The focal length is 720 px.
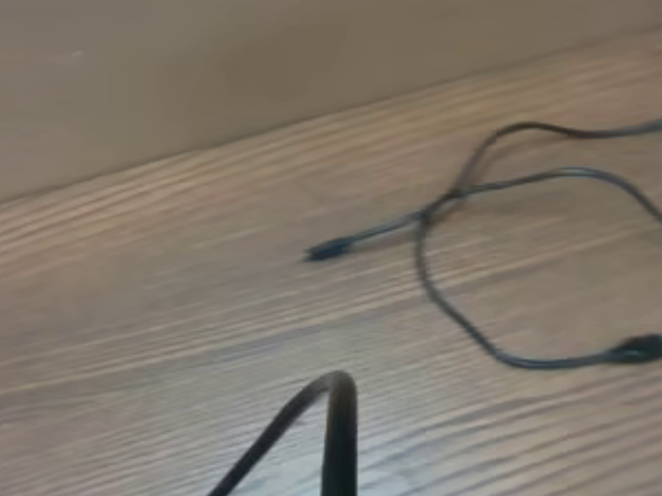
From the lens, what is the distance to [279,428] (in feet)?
1.43

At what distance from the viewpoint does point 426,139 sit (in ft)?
1.77

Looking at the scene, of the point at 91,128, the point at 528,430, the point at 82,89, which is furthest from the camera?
the point at 91,128

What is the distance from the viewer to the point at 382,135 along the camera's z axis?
546 millimetres

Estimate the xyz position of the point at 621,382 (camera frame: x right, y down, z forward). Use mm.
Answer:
(180, 83, 434)

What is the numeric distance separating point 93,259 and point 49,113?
0.335ft

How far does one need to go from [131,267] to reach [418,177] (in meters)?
0.21

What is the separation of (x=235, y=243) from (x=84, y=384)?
0.14 m

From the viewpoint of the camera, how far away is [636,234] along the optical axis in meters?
0.49

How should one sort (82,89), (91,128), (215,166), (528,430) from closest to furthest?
(528,430), (82,89), (91,128), (215,166)

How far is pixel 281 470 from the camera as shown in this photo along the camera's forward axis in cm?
42.4

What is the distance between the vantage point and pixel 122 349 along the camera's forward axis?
47.3 cm

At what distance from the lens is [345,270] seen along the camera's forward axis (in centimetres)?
49.0

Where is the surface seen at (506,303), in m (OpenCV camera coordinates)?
(0.116, 0.037, 0.468)

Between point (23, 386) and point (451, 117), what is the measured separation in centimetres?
35.8

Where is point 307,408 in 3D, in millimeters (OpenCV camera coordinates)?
(-14, 101, 442)

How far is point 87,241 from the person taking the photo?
0.52m

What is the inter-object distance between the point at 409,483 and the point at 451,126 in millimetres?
269

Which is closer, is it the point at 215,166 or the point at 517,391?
the point at 517,391

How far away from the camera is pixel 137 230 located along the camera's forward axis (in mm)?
521

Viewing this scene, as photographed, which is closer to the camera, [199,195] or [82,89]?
[82,89]

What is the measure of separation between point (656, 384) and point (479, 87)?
26.1cm

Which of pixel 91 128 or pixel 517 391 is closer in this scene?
pixel 517 391
